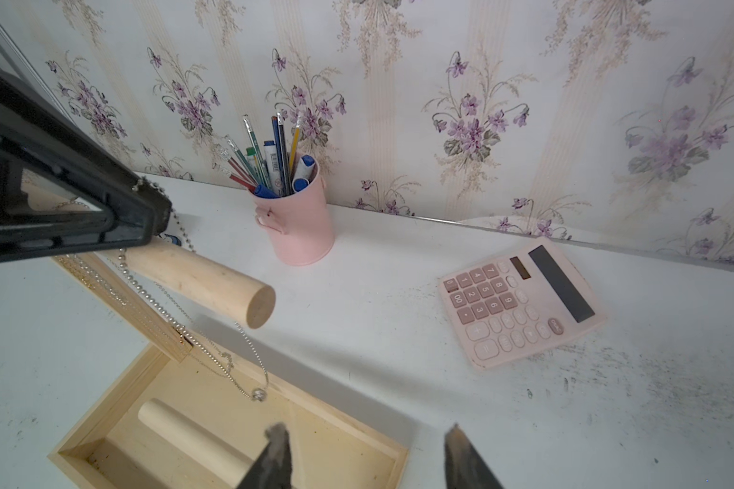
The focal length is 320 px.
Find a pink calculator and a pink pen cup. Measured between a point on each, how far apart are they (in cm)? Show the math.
Pink calculator: pixel (522, 304), depth: about 36.3 cm
Pink pen cup: pixel (294, 217), depth: about 39.2 cm
Difference in the image plane: about 28.2 cm
Depth difference = 39.2 - 36.3 = 2.9 cm
Distance = sqrt(difference in the image plane^2 + depth difference^2) = sqrt(28.2^2 + 2.9^2) = 28.3 cm
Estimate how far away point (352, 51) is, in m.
0.391
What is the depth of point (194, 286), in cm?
13.1
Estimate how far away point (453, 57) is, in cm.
36.3
